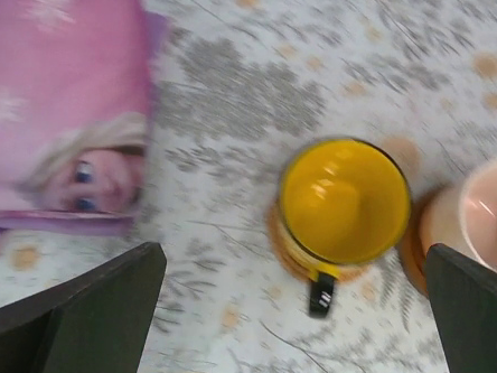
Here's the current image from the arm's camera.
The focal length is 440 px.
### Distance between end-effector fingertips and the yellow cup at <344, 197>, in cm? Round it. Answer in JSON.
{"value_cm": 22}

